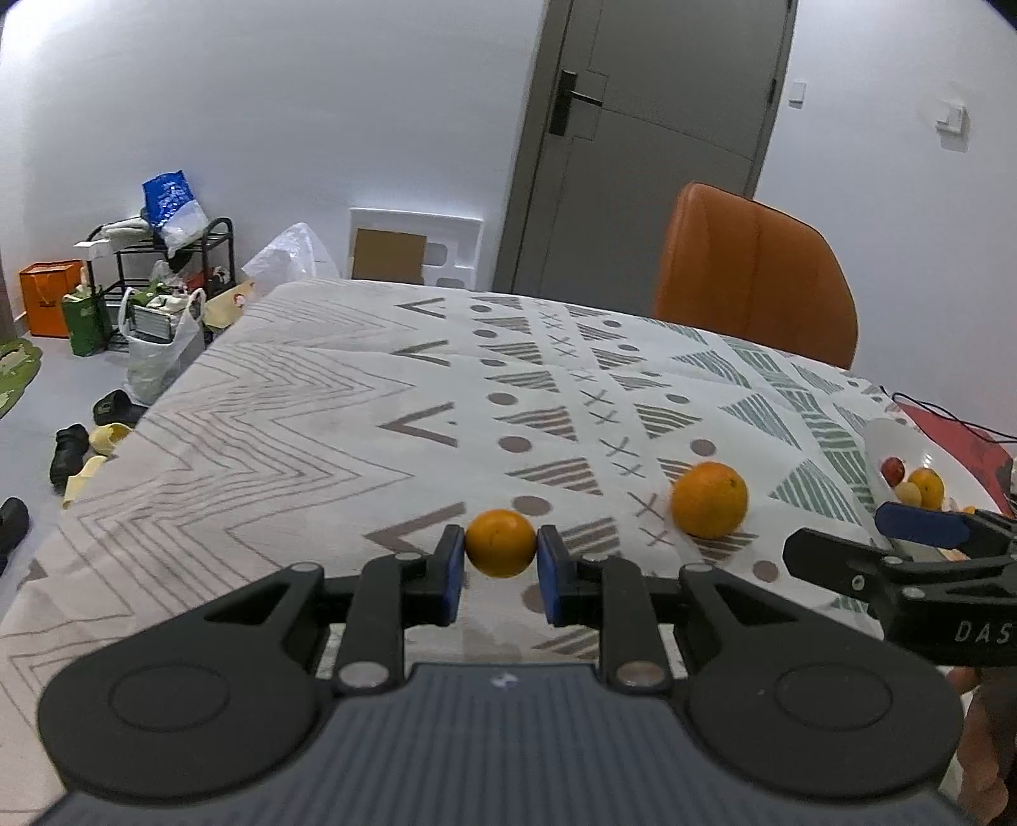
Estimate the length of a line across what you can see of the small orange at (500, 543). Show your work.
True size ≈ 2.1 cm
Opposite edges: (500, 509), (500, 578)
Apparent size = 578 − 509 = 69 px
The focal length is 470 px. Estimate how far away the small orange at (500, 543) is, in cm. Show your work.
Depth = focal length × true size ÷ apparent size = 470 × 2.1 ÷ 69 = 14.3 cm
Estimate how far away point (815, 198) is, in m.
1.10
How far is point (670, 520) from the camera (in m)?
0.23
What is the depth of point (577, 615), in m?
0.10
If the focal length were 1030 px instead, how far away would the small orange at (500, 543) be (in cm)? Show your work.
Depth = focal length × true size ÷ apparent size = 1030 × 2.1 ÷ 69 = 31.3 cm
